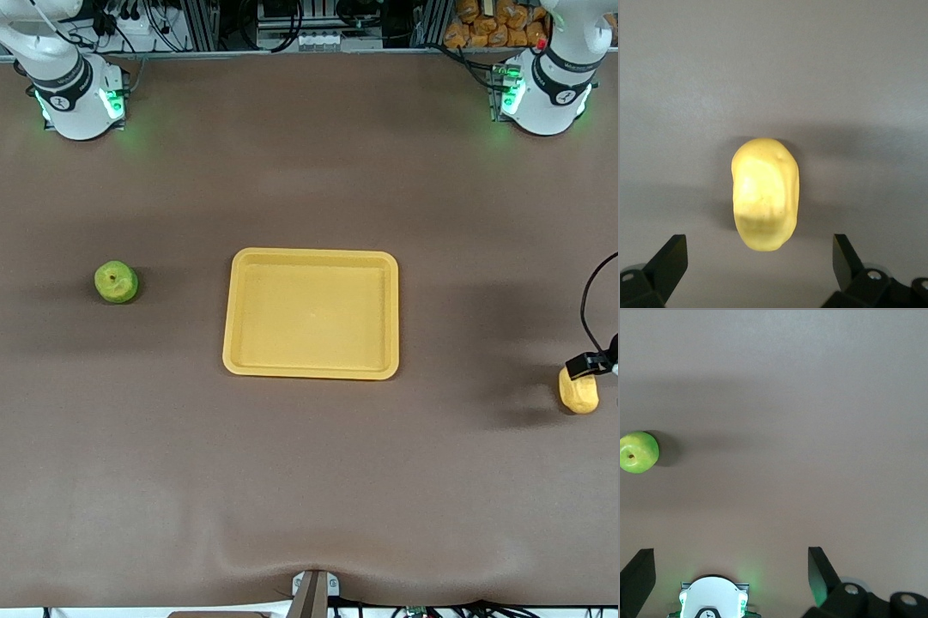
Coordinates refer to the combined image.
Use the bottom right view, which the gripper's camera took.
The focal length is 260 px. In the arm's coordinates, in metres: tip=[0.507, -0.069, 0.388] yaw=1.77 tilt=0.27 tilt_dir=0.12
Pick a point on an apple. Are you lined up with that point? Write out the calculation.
Apple: at (636, 452)
Going straight down, the gripper lands at: (745, 413)
Gap right in the image: about -0.204 m
Gap up in the image: about -0.057 m
Image right, in the arm's axes = (cos(yaw), sin(yaw)) = (cos(1.77), sin(1.77)) = (-0.198, 0.980)
Image up, in the arm's axes = (-sin(yaw), cos(yaw)) = (-0.980, -0.198)
Move = gap right * image right + gap up * image up = -0.204 * (-0.198, 0.980) + (-0.057) * (-0.980, -0.198) = (0.096, -0.189) m
Goal = tip + move = (0.507, -0.069) + (0.096, -0.189) = (0.603, -0.258) m
Distance to move = sqrt(0.096^2 + (-0.189)^2) = 0.212 m
Lined up (within 0.02 m)? 0.212 >= 0.02, so no
